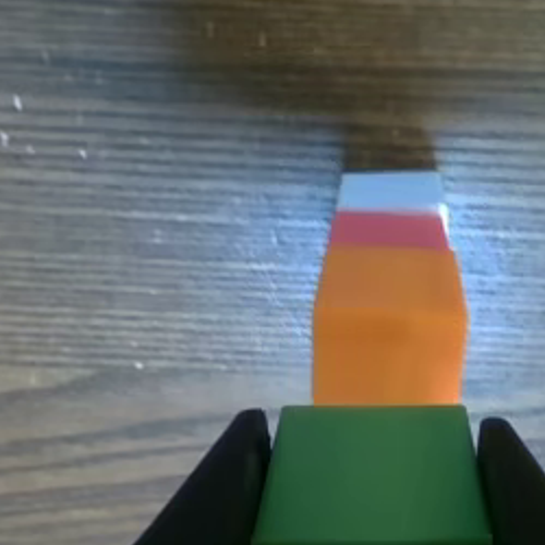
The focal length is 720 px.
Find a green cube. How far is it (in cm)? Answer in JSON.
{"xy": [371, 537], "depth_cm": 7.3}
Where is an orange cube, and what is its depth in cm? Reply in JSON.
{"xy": [376, 347], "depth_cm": 11.9}
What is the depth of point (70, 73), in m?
0.178
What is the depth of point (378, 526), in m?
0.074
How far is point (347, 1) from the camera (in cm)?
17.2
